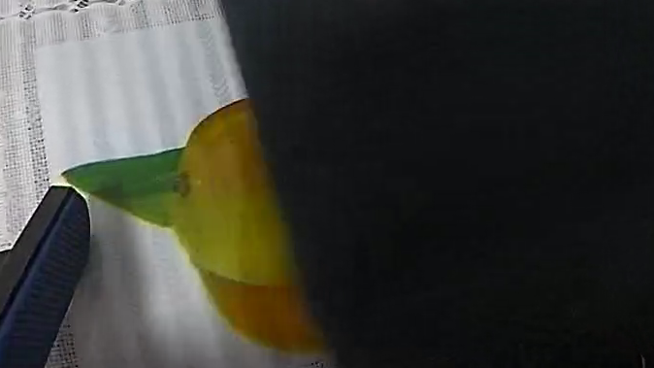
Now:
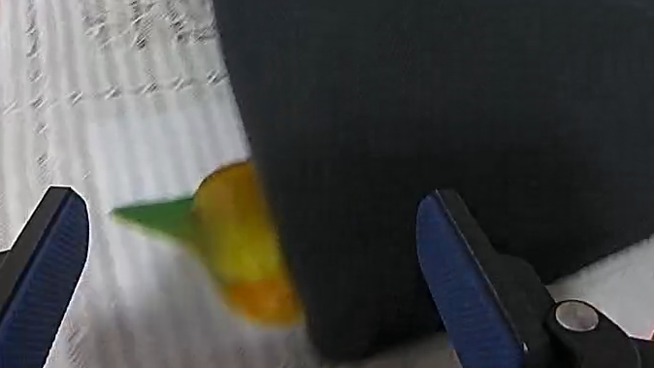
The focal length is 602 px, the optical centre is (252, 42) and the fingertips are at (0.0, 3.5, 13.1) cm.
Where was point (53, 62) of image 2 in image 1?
out of view
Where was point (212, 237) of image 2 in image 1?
[205, 207]
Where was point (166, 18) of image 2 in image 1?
out of view
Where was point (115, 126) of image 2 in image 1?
[78, 49]
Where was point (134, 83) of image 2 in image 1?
out of view
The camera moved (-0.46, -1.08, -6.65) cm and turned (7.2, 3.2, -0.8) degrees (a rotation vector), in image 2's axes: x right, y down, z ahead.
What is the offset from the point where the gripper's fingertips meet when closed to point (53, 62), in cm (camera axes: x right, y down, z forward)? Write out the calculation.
Same point in image 1: out of view, so can't triangulate
Depth: about 23.6 cm
Right of the camera: about -8.1 cm
Down from the camera: about 0.8 cm
Offset = (right, down, depth) - fingertips = (-8.1, 0.8, 23.6) - (0.0, 3.5, 13.1) = (-8.1, -2.7, 10.5) cm
Is that point where the fingertips would close? no
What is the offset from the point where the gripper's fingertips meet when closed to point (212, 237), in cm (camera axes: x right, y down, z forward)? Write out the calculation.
Same point in image 1: (205, 207)
Lens distortion: small
Without the rotation = (205, 207) rotated by (-7.2, -3.2, 0.8) degrees = (165, 292)
Shift in y = 292 - 237 = 55 px
Pixels from centre = 292 - 42 = 250 px
Depth = (focal length * move down - pixels from centre * move ahead) / shift = (602 * (-1.08) - 250 * (-6.65)) / 55 = (-650.16 - (-1662.5)) / 55 = 1012.34 / 55 = 18.4 cm
Right of the camera: about -1.2 cm
Down from the camera: about 6.2 cm
Offset = (right, down, depth) - fingertips = (-1.2, 6.2, 18.4) - (0.0, 3.5, 13.1) = (-1.2, 2.7, 5.3) cm
Is that point where the fingertips would close? no
